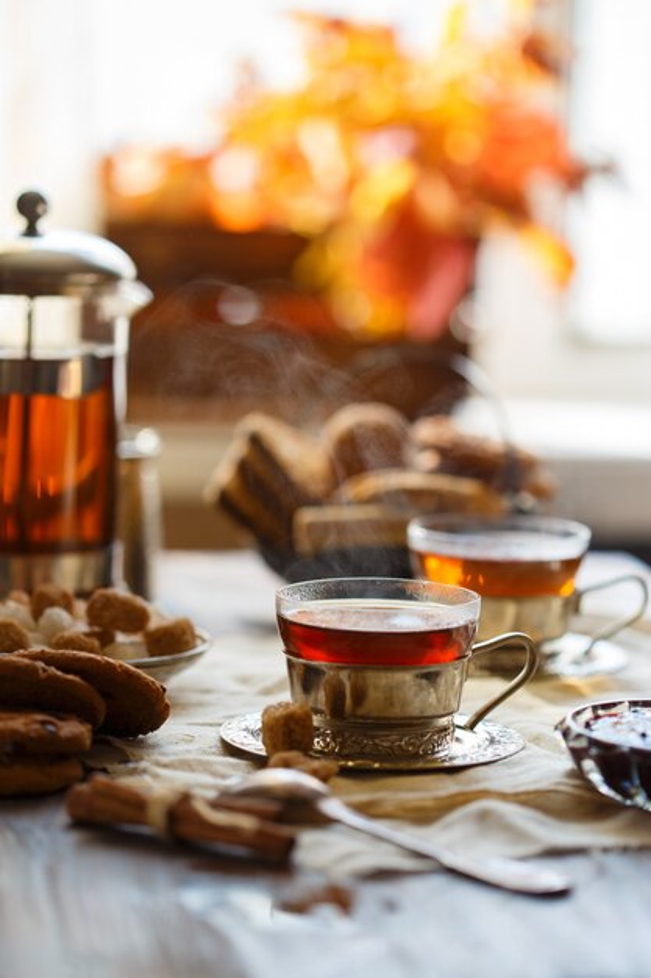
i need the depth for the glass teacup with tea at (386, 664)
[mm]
1021 mm from the camera.
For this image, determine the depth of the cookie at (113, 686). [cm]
102.6 cm or so.
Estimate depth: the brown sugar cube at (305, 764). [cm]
The depth is 97.0 cm.
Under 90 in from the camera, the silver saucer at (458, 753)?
Yes
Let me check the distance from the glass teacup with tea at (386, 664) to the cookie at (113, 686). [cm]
Estimated: 11.6 cm.
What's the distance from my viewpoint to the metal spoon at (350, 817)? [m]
That's 0.919 m.
